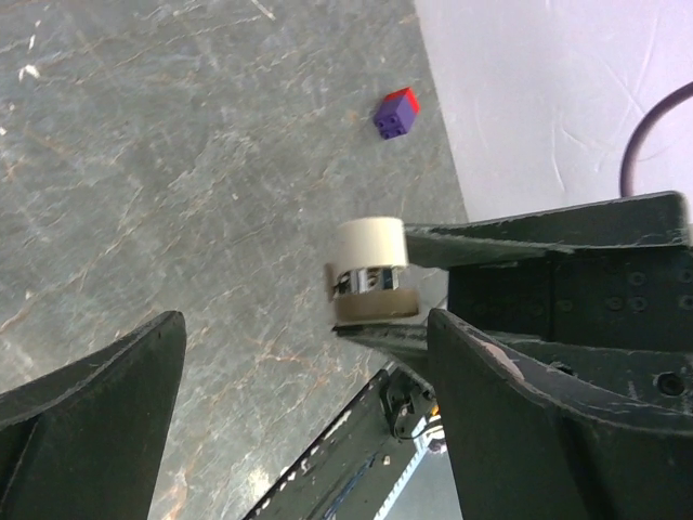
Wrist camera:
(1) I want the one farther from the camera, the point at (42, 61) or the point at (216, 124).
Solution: the point at (216, 124)
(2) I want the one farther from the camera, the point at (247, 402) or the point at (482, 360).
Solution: the point at (247, 402)
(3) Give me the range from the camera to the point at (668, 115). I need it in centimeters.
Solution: 62.4 cm
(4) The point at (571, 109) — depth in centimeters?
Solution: 67.4 cm
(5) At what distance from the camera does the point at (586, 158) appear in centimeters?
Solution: 68.6 cm
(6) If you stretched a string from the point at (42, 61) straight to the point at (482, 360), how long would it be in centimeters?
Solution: 29.3 cm
